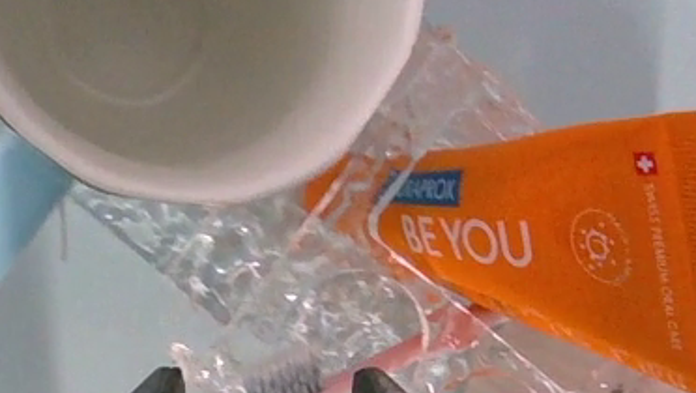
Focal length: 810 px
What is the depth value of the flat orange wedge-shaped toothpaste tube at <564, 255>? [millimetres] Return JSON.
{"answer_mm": 153}
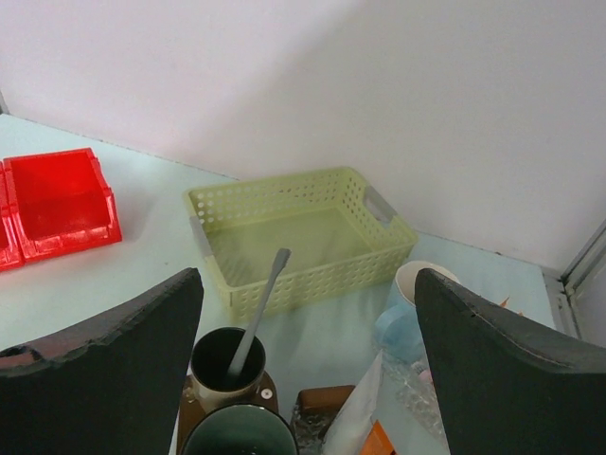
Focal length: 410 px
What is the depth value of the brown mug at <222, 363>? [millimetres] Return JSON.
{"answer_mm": 394}
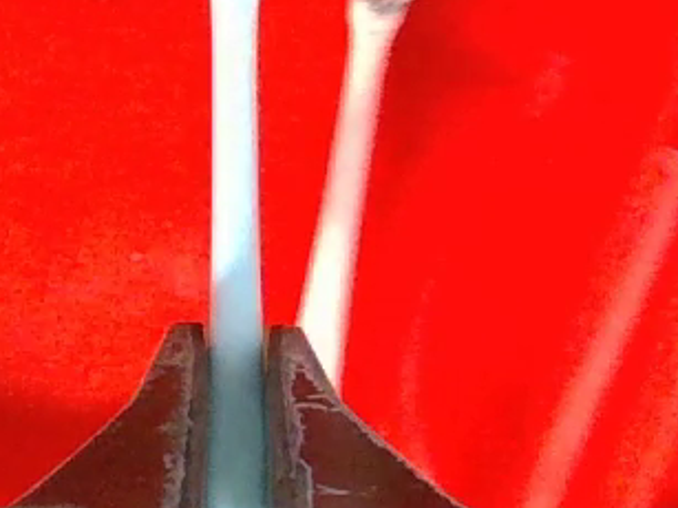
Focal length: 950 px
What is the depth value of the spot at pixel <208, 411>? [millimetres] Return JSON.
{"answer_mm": 107}
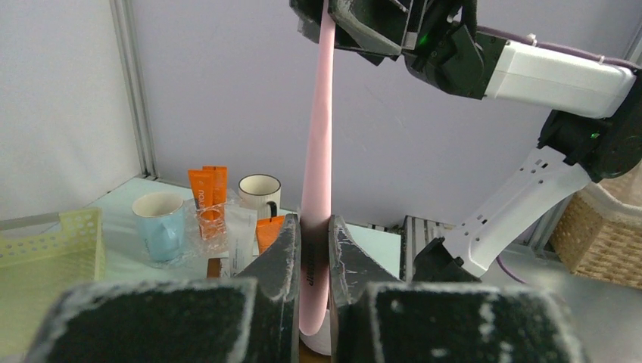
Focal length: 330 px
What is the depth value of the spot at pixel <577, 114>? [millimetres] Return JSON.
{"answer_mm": 349}
